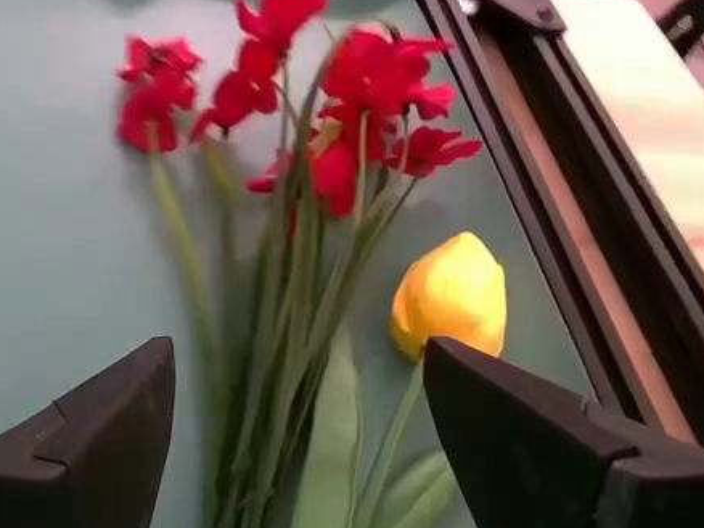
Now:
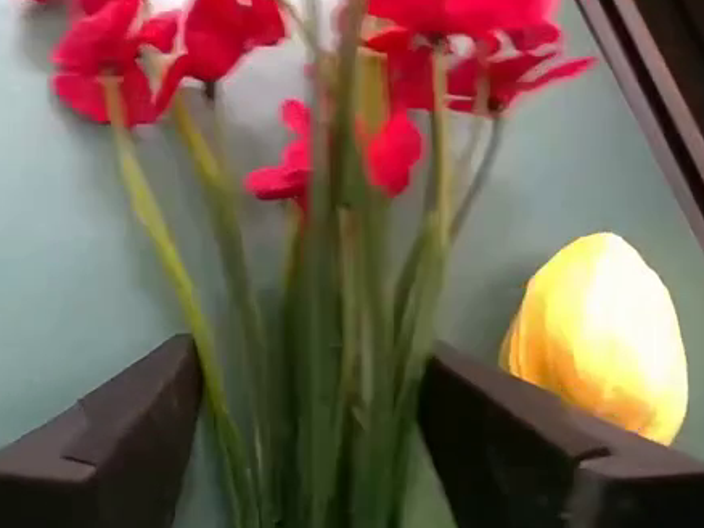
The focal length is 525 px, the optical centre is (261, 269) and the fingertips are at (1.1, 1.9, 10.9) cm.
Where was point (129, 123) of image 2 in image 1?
[161, 149]
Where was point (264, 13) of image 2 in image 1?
[265, 94]
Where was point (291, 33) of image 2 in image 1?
[280, 105]
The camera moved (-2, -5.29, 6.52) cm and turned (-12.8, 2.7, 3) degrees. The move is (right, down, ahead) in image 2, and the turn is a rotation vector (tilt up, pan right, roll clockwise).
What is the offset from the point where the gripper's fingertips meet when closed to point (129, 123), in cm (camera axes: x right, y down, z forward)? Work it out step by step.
In image 1: (161, 149)
Lens distortion: small
Without the rotation = (161, 149) rotated by (12.8, -2.7, -3) degrees = (116, 21)
Shift in y = 21 - 123 = -102 px
Pixels from centre = 21 - 269 = -248 px
Depth = (focal length · move down - pixels from centre · move ahead) / shift = (525 · (-5.29) - (-248) · 6.52) / (-102) = (-2777.25 - (-1616.96)) / (-102) = -1160.29 / (-102) = 11.4 cm
Right of the camera = (x - centre x) · depth / focal length = (129 - 261) · 11.4 / 525 = -2.9 cm
Down from the camera = (y - centre y) · depth / focal length = (123 - 269) · 11.4 / 525 = -3.2 cm
Offset = (right, down, depth) - fingertips = (-2.9, -3.2, 11.4) - (1.1, 1.9, 10.9) = (-4.0, -5.1, 0.5) cm
If I closed now, would that point be between the fingertips? no
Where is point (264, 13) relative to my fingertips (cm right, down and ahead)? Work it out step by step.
In image 1: (265, 94)
Lens distortion: small
Without the rotation = (265, 94) rotated by (12.8, -2.7, -3) degrees = (226, -49)
Shift in y = -49 - 13 = -62 px
Pixels from centre = -49 - 269 = -318 px
Depth = (focal length · move down - pixels from centre · move ahead) / shift = (525 · (-5.29) - (-318) · 6.52) / (-62) = (-2777.25 - (-2073.36)) / (-62) = -703.89 / (-62) = 11.4 cm
Right of the camera = (x - centre x) · depth / focal length = (264 - 261) · 11.4 / 525 = 0.1 cm
Down from the camera = (y - centre y) · depth / focal length = (13 - 269) · 11.4 / 525 = -5.6 cm
Offset = (right, down, depth) - fingertips = (0.1, -5.6, 11.4) - (1.1, 1.9, 10.9) = (-1.0, -7.5, 0.5) cm
If I closed now, would that point be between the fingertips? no
